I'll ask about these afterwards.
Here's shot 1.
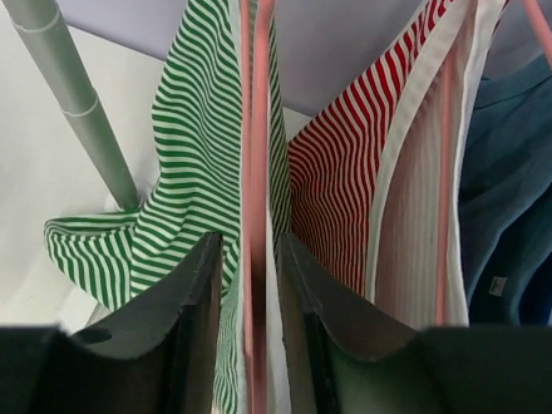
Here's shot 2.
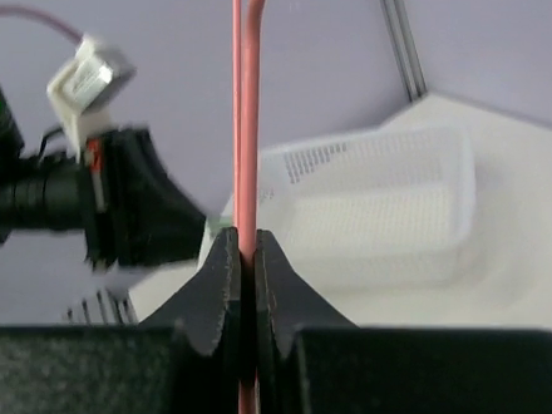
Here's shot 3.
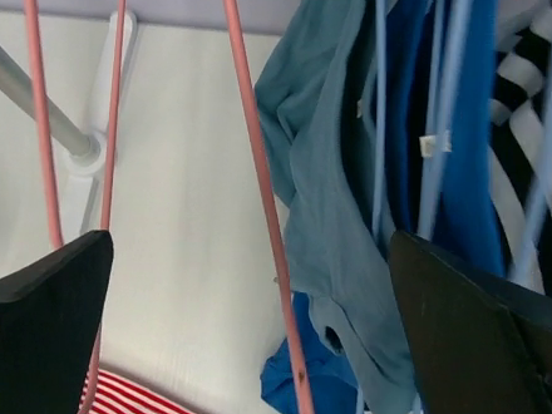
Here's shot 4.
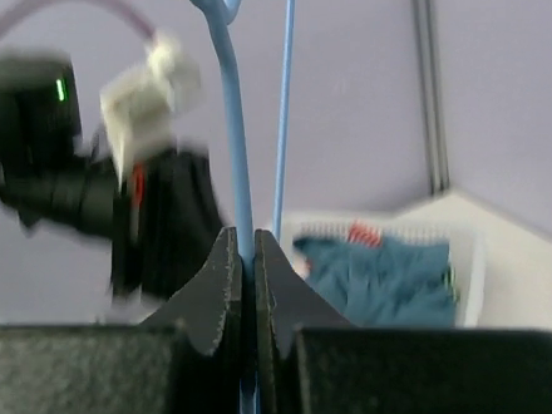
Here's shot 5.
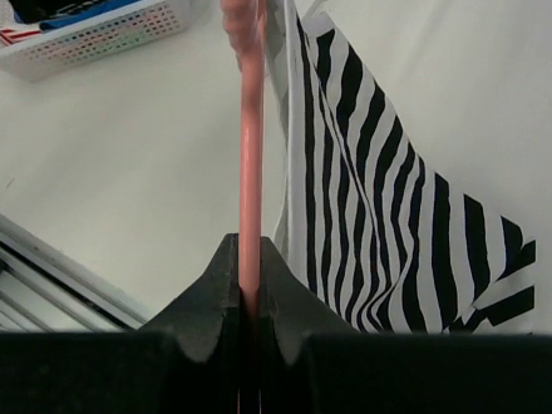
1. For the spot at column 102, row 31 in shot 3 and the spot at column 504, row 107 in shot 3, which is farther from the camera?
spot at column 102, row 31 in shot 3
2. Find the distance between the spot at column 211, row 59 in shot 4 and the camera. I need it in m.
0.782
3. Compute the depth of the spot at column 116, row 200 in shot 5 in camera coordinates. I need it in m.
0.630
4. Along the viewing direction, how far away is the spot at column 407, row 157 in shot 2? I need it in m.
0.763
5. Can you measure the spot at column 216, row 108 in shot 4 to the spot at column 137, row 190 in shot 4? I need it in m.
0.550
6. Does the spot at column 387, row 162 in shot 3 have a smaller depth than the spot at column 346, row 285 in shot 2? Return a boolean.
True
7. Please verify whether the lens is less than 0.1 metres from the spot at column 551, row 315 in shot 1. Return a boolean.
False
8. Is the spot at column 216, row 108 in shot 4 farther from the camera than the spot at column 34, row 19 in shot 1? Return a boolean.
True
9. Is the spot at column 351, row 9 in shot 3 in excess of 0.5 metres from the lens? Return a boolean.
False
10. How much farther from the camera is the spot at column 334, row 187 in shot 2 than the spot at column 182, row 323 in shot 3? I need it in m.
0.304
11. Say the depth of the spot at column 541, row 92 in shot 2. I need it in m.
0.758
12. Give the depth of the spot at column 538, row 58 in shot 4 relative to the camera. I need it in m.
0.724
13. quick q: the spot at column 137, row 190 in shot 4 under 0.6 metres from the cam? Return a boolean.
True
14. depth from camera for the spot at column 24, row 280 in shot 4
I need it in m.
0.815
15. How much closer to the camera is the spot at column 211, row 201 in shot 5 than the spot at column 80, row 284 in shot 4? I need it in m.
0.250
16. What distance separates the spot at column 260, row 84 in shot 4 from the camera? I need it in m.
0.835
